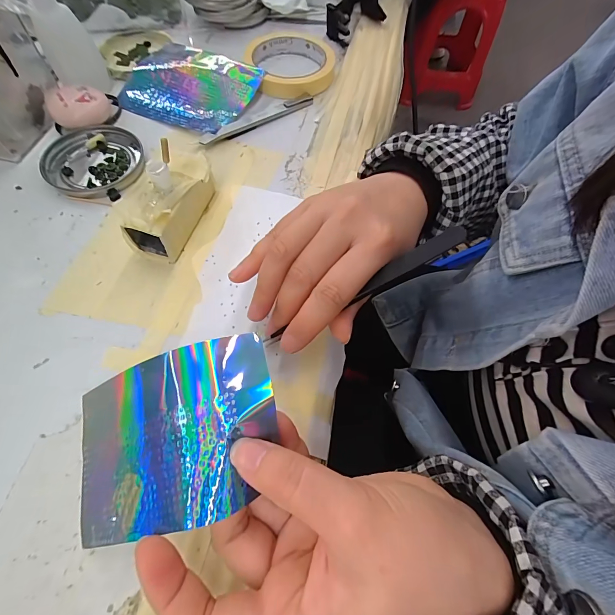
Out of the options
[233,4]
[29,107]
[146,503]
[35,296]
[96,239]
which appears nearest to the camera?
[146,503]

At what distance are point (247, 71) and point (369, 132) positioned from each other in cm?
14.4

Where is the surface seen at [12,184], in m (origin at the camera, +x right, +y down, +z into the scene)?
(-0.243, -0.102, 0.261)

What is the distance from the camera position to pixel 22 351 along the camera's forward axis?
7.93 inches

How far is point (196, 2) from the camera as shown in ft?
1.169

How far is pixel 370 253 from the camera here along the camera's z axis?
0.554 ft

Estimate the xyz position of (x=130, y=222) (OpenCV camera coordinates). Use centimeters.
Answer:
(-11.6, -5.6, 20.6)

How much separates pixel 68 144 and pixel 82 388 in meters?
0.225

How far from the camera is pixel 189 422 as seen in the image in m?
0.143

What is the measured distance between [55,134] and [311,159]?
231mm

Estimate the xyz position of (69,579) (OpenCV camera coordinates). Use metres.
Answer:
(-0.116, 0.133, 0.155)

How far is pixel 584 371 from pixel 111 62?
0.503 meters

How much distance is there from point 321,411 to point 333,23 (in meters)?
0.437

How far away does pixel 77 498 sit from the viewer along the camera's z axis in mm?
170

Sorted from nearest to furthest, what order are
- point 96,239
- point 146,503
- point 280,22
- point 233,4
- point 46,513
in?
point 146,503 → point 46,513 → point 96,239 → point 233,4 → point 280,22

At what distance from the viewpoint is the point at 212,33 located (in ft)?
1.255

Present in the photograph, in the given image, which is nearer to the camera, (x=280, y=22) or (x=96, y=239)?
(x=96, y=239)

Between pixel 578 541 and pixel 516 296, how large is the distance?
0.135 meters

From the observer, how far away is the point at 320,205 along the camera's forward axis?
0.608ft

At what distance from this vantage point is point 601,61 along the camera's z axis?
7.49 inches

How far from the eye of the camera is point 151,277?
0.231 m

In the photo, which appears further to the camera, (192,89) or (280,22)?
(280,22)

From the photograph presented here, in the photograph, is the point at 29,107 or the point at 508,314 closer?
the point at 508,314
